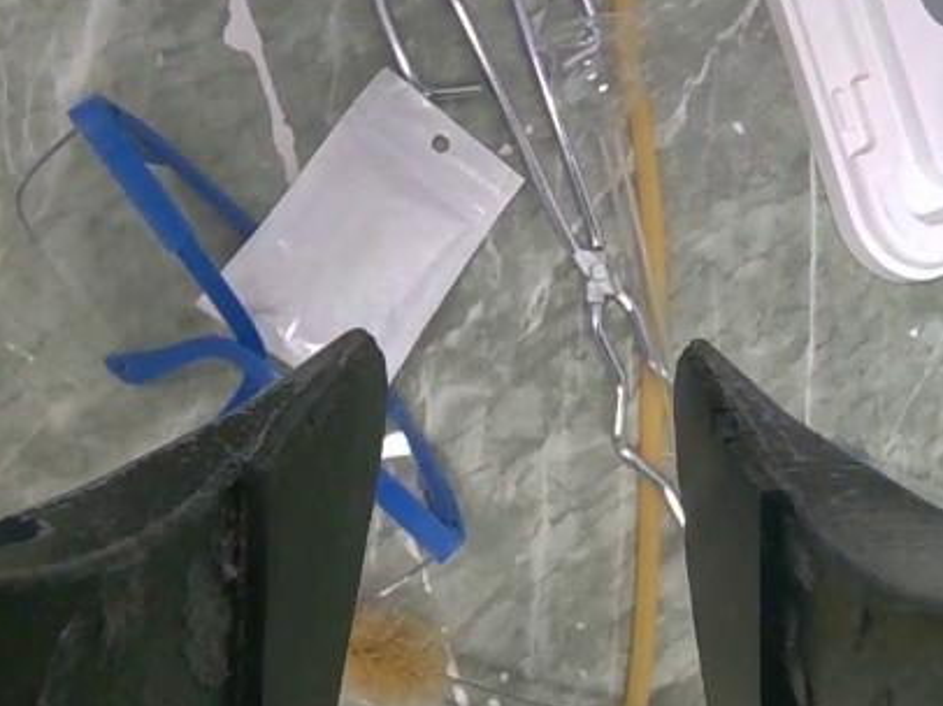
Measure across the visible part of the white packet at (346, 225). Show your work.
True size ≈ 5.8 cm
Edge pixels: (292, 183), (443, 300)
Apparent size = √((443 - 292)² + (300 - 183)²) = 191 px
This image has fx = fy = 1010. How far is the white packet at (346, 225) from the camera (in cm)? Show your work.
Depth = focal length × true size / apparent size = 1010 × 5.8 / 191 = 30.7 cm
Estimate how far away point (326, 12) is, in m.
0.320
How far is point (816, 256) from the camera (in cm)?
38.1
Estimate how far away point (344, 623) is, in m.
0.121
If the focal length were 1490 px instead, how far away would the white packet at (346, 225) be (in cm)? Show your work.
Depth = focal length × true size / apparent size = 1490 × 5.8 / 191 = 45.2 cm
